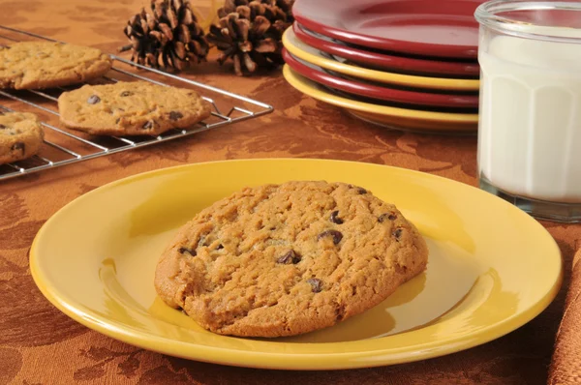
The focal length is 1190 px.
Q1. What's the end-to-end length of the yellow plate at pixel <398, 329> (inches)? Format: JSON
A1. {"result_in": 8.0}

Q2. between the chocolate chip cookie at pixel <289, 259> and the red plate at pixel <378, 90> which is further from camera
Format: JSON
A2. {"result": "red plate"}

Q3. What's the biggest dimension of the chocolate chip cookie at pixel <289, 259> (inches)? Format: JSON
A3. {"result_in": 3.9}

